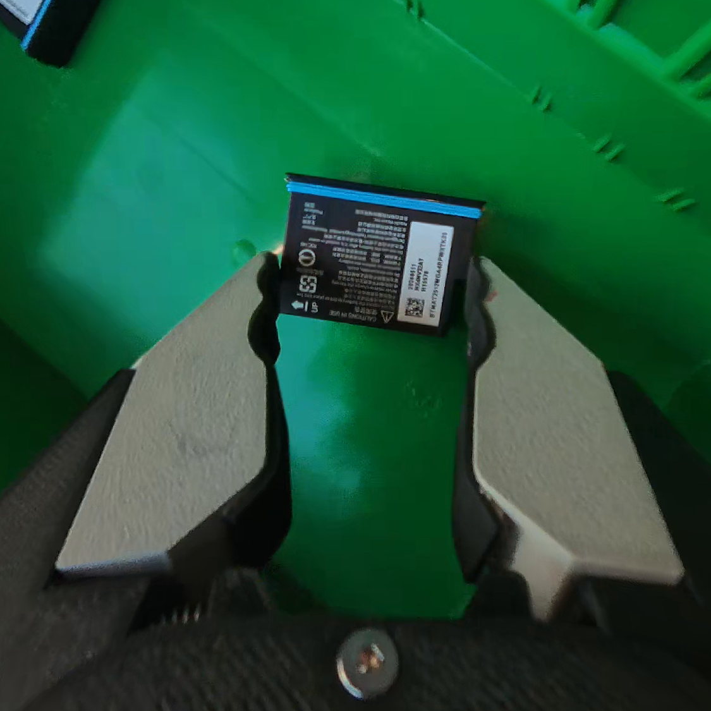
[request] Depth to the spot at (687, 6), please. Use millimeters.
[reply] about 71 millimeters
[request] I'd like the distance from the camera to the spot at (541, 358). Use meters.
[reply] about 0.094 meters
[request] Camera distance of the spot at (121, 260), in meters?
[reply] about 0.182 meters
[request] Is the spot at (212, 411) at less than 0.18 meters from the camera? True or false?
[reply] true
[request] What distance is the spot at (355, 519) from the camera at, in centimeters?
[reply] about 18.3 centimeters
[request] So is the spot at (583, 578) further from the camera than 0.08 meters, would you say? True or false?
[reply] false
